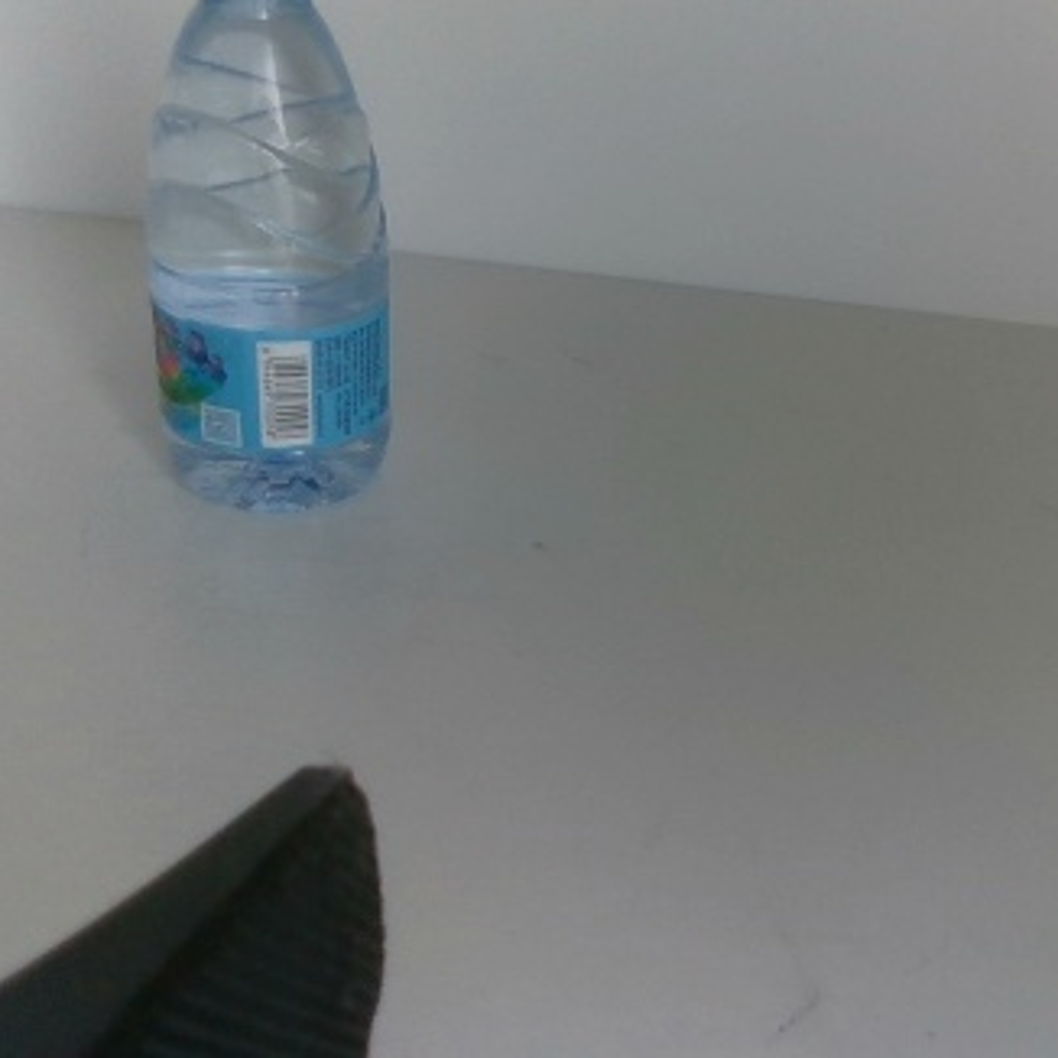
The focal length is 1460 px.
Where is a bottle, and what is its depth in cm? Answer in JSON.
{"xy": [264, 225], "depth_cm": 40.5}
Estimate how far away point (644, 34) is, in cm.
59.8
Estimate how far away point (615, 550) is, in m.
0.452
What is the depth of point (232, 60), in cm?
39.0
